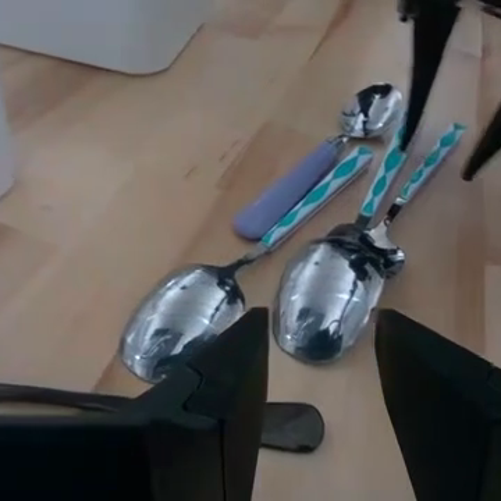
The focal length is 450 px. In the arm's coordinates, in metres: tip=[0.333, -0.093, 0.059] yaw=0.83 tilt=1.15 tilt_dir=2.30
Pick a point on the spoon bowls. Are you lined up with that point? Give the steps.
Spoon bowls: at (326, 306)
Where the gripper would land if lowered straight down: (278, 437)
Gap right in the image ≈ 0.016 m
Gap up in the image ≈ 0.048 m
Image right, in the arm's axes = (cos(yaw), sin(yaw)) = (cos(0.83), sin(0.83)) = (0.675, 0.738)
Image up, in the arm's axes = (-sin(yaw), cos(yaw)) = (-0.738, 0.675)
Move = gap right · image right + gap up · image up = 0.016 · (0.675, 0.738) + 0.048 · (-0.738, 0.675) = (-0.025, 0.044) m
Goal = tip + move = (0.333, -0.093) + (-0.025, 0.044) = (0.308, -0.049) m
Distance to move = √((-0.025)² + 0.044²) = 0.051 m
Lined up (within 0.02 m)? 0.051 ≥ 0.02, so no
